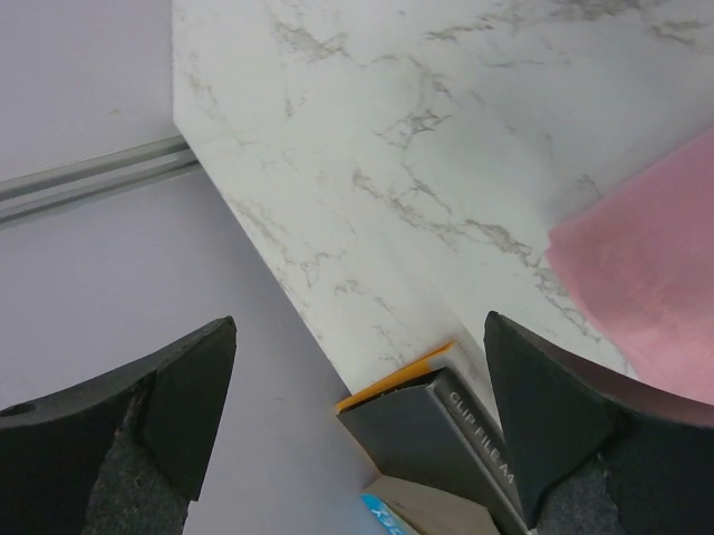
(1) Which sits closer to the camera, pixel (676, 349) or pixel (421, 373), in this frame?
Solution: pixel (676, 349)
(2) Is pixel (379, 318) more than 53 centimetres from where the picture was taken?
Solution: no
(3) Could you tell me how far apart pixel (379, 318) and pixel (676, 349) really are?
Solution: 18.2 centimetres
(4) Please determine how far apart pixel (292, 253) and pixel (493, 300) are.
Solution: 20.1 centimetres
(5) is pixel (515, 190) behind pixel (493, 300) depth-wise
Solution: no
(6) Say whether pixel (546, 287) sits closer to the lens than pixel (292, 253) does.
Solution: yes
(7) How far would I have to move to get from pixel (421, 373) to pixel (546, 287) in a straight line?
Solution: 11.1 centimetres
